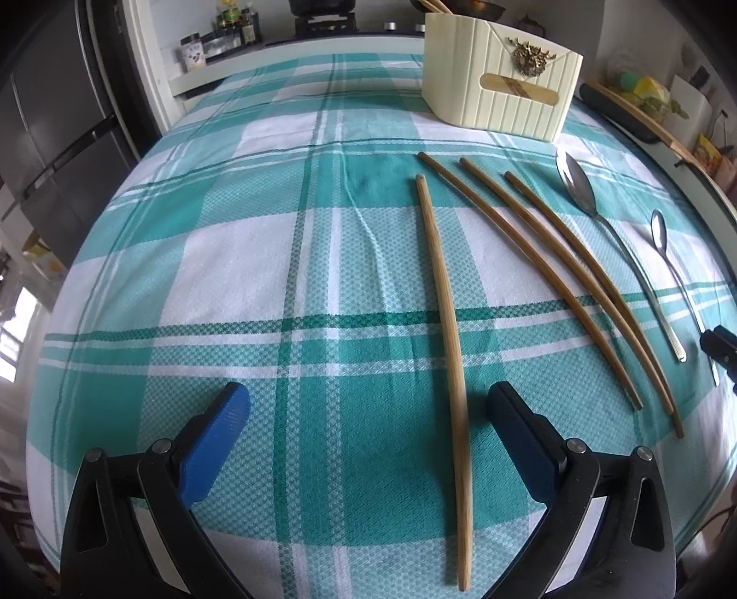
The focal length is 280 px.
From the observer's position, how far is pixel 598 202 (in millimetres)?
184

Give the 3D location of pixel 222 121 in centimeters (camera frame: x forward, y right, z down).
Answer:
(28.2, -19.0, -24.1)

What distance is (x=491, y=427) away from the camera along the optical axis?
0.333ft

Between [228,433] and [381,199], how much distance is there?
0.156m

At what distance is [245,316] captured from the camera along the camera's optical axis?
131mm

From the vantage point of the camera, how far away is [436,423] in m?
0.104

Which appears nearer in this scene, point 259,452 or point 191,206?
point 259,452

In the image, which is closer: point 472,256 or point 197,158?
point 472,256

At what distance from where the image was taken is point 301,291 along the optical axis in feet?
0.452

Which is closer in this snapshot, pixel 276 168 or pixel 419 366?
pixel 419 366

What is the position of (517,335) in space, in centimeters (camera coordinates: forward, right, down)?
(12.3, 7.3, 1.4)

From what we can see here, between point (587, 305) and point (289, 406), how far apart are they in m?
0.166

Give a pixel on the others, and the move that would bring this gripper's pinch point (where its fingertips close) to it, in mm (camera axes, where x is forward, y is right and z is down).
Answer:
(566,286), offset (1, 114, -45)

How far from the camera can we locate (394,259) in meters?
0.147

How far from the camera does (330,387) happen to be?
0.370 feet

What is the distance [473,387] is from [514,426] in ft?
0.103

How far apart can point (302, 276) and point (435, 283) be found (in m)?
0.067

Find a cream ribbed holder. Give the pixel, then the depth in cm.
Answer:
[499,78], 18.7 cm

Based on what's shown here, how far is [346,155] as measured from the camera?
20.6 cm

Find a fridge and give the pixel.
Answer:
[50,138]
